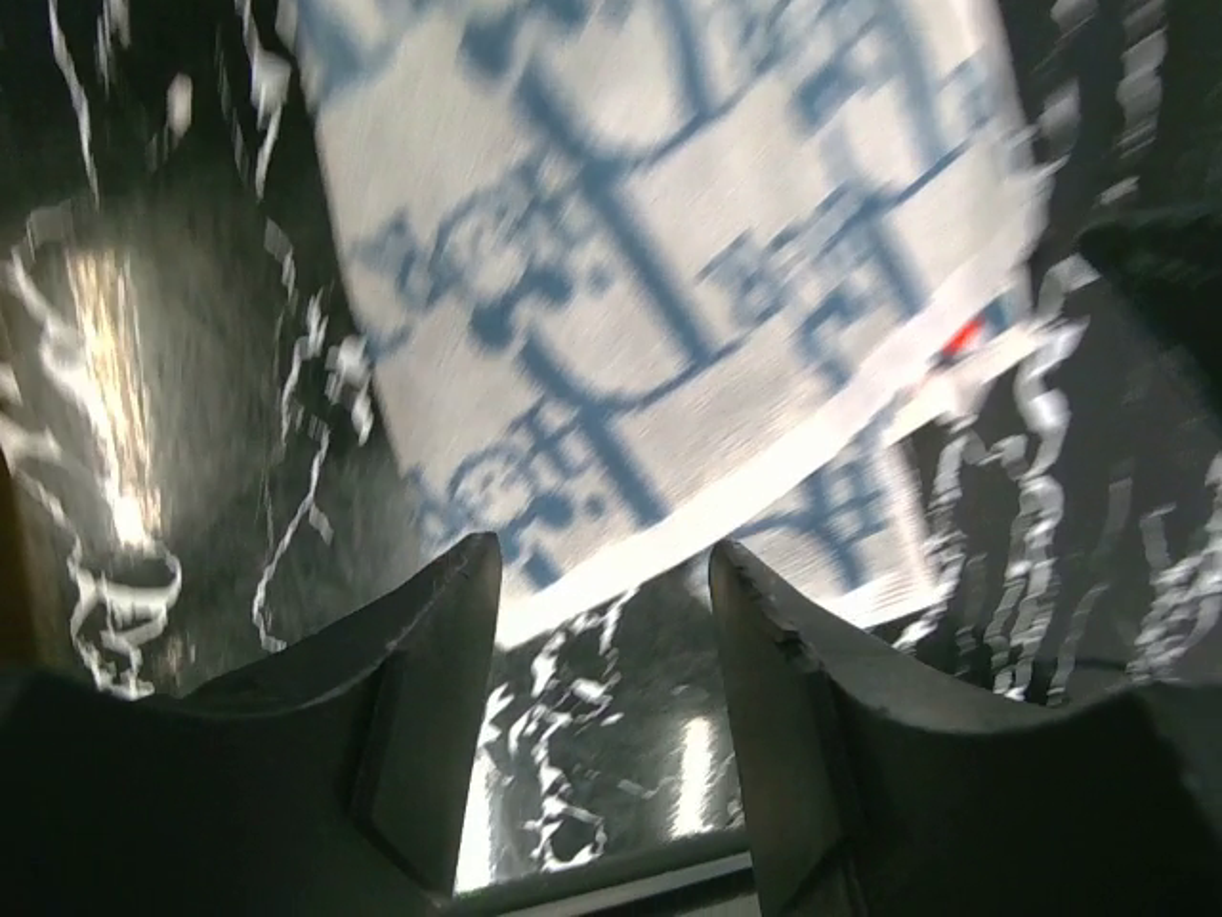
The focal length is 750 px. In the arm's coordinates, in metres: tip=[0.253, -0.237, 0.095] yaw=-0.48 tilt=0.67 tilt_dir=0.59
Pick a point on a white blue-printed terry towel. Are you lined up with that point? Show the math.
White blue-printed terry towel: pixel (659, 239)
Where the gripper would land if it went straight down: (511, 459)
Gap right in the picture ≈ 0.041 m
Gap up in the picture ≈ 0.063 m
Picture right, in the arm's axes = (cos(yaw), sin(yaw)) = (cos(-0.48), sin(-0.48)) = (0.887, -0.462)
Picture up, in the arm's axes = (-sin(yaw), cos(yaw)) = (0.462, 0.887)
Move = gap right * picture right + gap up * picture up = 0.041 * (0.887, -0.462) + 0.063 * (0.462, 0.887) = (0.065, 0.037) m
New position = tip + move = (0.253, -0.237) + (0.065, 0.037) = (0.318, -0.200) m
Distance to move = sqrt(0.065^2 + 0.037^2) = 0.075 m
Lined up (within 0.02 m)? 0.075 >= 0.02, so no
